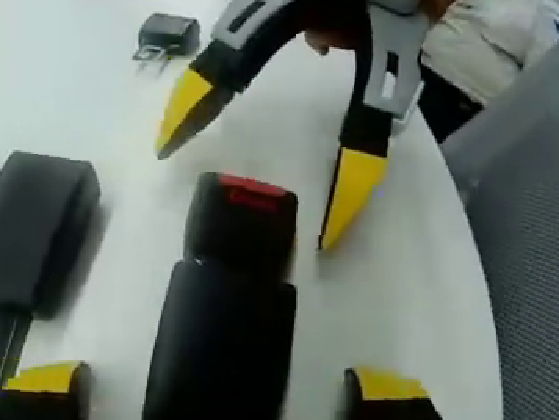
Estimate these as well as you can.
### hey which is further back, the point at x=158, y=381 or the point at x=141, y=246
the point at x=141, y=246

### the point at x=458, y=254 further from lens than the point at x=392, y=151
no

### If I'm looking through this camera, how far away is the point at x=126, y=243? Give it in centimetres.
15.1 cm

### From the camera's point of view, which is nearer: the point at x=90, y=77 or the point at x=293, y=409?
the point at x=293, y=409

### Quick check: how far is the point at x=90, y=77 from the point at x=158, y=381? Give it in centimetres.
23.8 cm

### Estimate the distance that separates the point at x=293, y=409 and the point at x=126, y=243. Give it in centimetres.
11.3 cm

